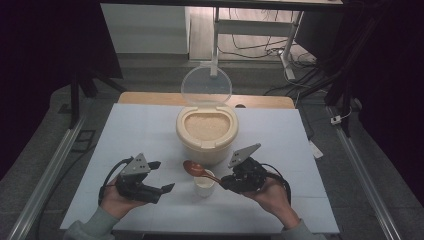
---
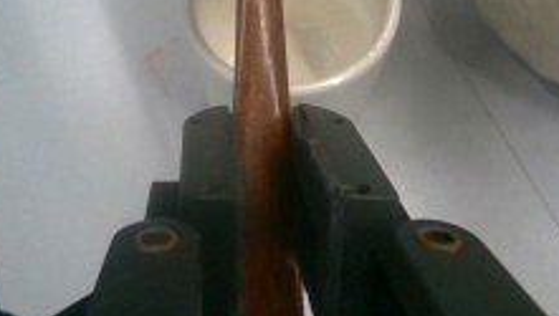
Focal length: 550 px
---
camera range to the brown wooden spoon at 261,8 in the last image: 96 millimeters
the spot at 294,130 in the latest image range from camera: 95 millimeters
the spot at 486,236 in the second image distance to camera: 207 millimeters
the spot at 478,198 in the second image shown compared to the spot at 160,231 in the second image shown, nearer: the spot at 160,231 in the second image shown
